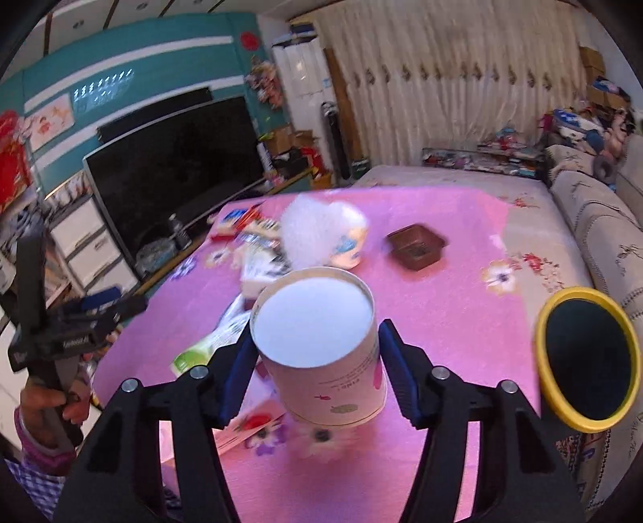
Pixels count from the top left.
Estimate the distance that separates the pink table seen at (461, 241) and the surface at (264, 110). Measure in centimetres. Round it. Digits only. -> 256
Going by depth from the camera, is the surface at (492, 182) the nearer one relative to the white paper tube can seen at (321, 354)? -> no
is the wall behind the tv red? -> No, it's teal with white stripes.
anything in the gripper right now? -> It looks to be holding or touching a white paper cup with a printed design.
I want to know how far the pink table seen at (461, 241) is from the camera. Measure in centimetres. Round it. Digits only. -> 32
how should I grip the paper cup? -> Gently around the sides, so it doesn't crush.
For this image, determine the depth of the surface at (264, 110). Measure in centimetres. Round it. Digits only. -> 219
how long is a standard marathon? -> A marathon is about 42.2 km long.
